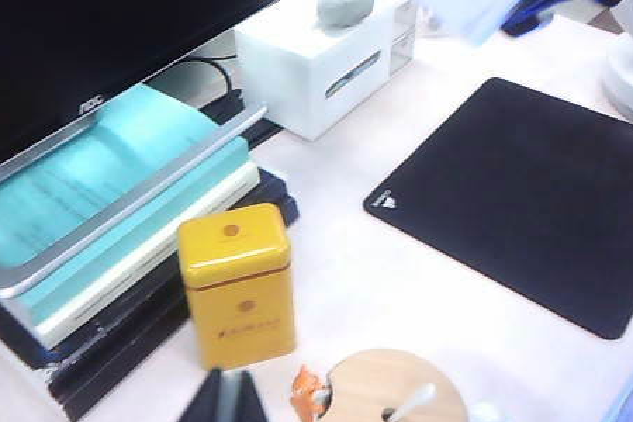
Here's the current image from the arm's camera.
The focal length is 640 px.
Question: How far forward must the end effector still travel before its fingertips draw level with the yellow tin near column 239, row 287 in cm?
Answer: 30.4 centimeters more.

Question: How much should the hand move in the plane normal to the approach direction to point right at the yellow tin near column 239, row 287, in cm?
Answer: Move the gripper 3.4 centimeters to the left and 26.8 centimeters down.

